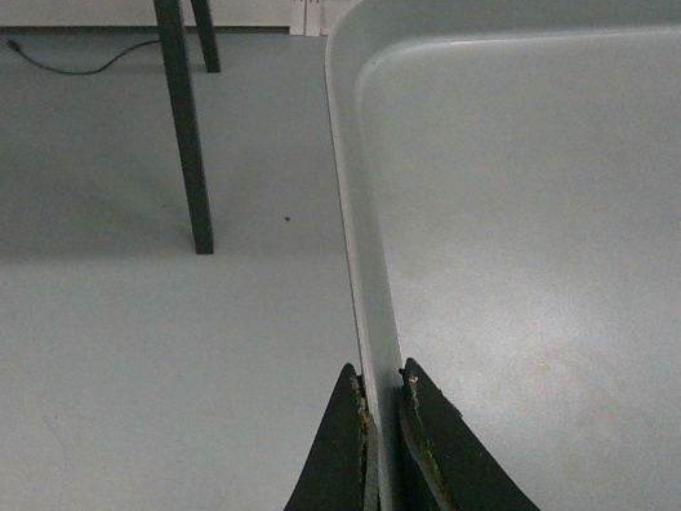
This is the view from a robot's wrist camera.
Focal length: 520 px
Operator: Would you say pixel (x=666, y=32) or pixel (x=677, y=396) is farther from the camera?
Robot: Pixel (x=666, y=32).
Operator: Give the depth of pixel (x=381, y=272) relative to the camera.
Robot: Approximately 116 millimeters.
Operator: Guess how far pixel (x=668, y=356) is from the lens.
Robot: Approximately 110 millimeters.
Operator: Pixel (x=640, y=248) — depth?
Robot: Approximately 122 millimeters.
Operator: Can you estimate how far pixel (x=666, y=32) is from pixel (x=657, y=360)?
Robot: Approximately 105 millimeters.
